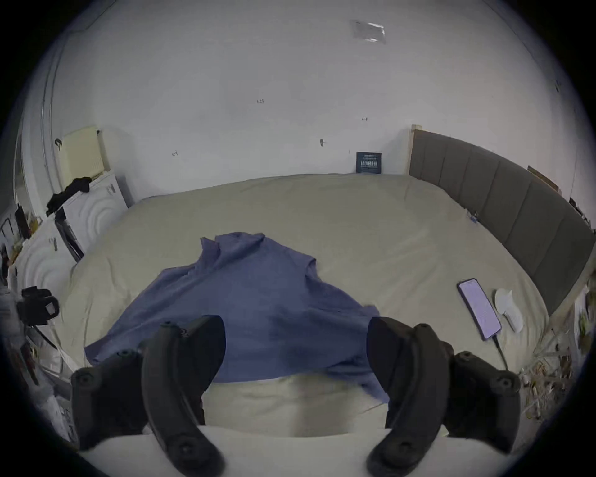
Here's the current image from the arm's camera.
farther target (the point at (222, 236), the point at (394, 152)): the point at (394, 152)
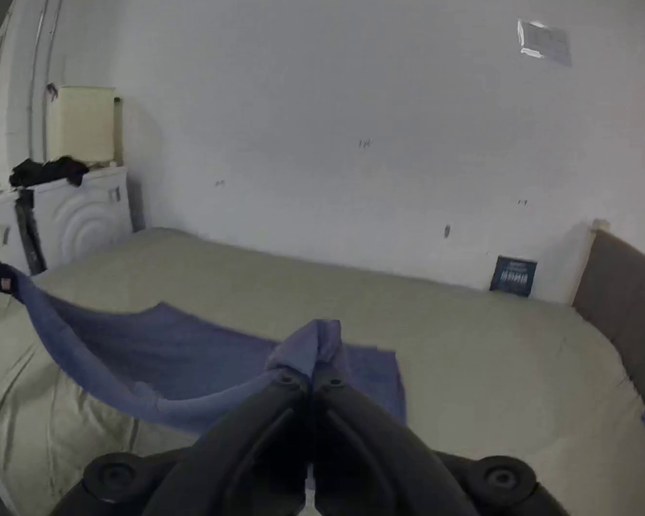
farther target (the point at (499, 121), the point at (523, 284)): the point at (523, 284)
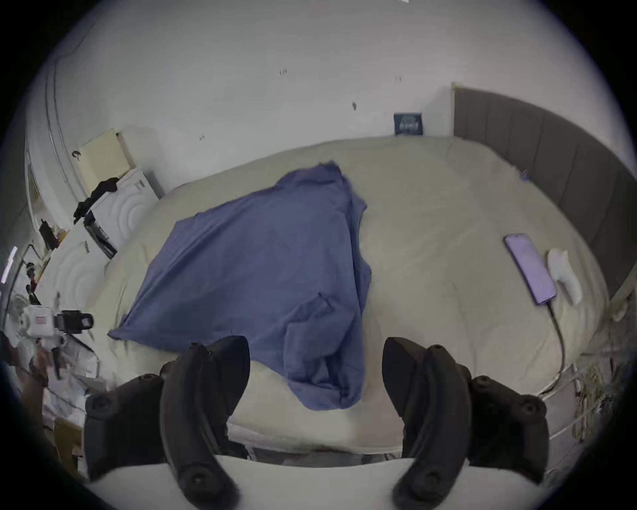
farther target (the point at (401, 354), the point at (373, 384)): the point at (373, 384)
